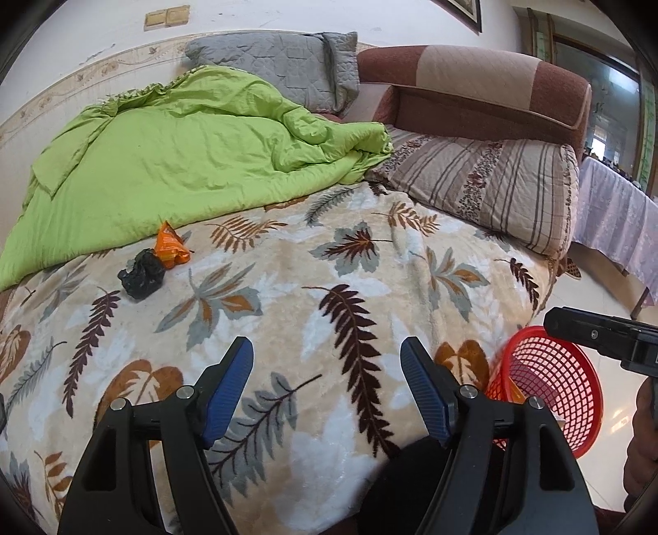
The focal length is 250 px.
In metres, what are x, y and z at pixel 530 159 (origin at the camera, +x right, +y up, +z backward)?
(0.509, 0.287, -0.433)

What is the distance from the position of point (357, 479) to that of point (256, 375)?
141mm

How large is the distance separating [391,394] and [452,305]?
0.16 metres

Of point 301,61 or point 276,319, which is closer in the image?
point 276,319

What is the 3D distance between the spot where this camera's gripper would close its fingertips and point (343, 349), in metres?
0.14

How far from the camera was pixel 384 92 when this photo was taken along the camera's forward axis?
77.2 cm

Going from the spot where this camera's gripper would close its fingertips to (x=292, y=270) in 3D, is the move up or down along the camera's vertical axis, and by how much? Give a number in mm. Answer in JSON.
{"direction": "up", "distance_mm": 41}

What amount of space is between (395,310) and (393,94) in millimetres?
894

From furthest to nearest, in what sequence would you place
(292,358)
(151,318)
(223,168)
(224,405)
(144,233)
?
(223,168) > (144,233) > (151,318) > (292,358) > (224,405)

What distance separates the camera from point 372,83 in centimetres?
80.5

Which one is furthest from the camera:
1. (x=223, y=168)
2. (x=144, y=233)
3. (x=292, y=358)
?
(x=223, y=168)

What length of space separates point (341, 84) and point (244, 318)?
0.92m

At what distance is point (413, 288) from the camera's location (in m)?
0.34

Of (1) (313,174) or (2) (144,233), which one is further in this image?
(1) (313,174)

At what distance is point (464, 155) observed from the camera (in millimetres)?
591

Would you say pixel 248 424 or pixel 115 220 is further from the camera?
pixel 115 220

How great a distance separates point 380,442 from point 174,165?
676mm

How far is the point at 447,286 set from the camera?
1.149 ft

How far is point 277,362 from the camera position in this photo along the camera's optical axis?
0.812ft

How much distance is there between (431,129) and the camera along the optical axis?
2.482 ft

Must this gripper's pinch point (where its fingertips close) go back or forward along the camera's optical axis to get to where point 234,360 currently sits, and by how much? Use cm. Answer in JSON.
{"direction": "back", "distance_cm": 3.6}

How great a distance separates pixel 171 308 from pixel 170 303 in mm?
12

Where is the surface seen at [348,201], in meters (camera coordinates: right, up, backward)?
(0.051, 0.176, -0.593)

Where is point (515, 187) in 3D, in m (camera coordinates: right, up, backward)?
(0.437, 0.202, -0.446)

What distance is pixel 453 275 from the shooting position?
36.9 centimetres

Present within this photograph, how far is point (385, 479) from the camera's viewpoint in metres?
0.16

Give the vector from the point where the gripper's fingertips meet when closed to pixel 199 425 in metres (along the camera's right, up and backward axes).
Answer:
(-0.039, -0.012, 0.070)
